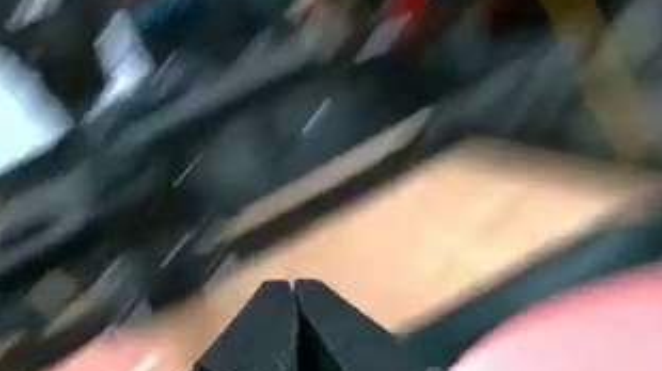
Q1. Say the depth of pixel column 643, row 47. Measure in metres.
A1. 3.67

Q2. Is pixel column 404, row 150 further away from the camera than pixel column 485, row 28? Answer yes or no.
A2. no

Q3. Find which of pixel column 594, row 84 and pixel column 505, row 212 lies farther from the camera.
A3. pixel column 594, row 84

